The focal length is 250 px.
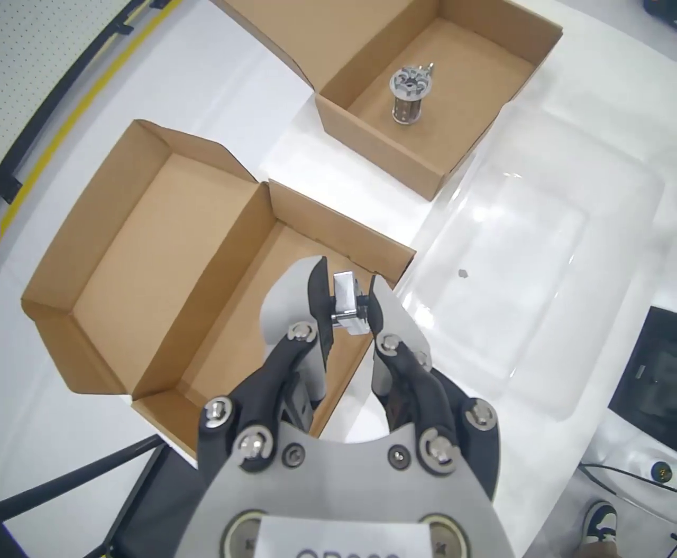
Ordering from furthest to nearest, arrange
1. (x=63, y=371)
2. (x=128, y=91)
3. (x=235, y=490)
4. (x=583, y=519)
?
(x=128, y=91)
(x=583, y=519)
(x=63, y=371)
(x=235, y=490)

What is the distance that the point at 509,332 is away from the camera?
319mm

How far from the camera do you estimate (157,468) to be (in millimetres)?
487

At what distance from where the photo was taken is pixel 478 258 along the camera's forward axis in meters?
0.34

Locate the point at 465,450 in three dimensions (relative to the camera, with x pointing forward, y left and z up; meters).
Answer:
(0.065, -0.035, -0.045)

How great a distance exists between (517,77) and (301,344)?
1.780 ft

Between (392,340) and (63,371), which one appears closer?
(392,340)

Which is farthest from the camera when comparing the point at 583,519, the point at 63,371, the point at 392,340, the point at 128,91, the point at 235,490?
the point at 128,91

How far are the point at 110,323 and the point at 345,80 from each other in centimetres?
47.2

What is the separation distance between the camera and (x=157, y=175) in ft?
1.25

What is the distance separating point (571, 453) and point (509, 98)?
0.51 meters

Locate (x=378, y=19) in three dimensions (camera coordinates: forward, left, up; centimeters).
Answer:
(33.9, -6.3, 37.5)

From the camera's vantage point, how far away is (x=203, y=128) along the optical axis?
1.07m

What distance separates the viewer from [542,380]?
11.95 inches

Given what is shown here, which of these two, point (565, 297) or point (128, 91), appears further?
point (128, 91)

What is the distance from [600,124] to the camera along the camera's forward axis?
35.4cm

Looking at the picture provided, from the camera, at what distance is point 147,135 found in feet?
1.20

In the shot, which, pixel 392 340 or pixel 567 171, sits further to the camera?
pixel 567 171

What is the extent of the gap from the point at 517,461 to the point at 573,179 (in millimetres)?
385

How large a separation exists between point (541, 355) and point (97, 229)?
63.9 cm

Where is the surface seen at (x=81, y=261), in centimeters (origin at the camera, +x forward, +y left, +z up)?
(35.2, 37.2, 2.9)

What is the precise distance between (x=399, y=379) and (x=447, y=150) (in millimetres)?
390

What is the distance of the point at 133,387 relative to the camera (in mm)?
281
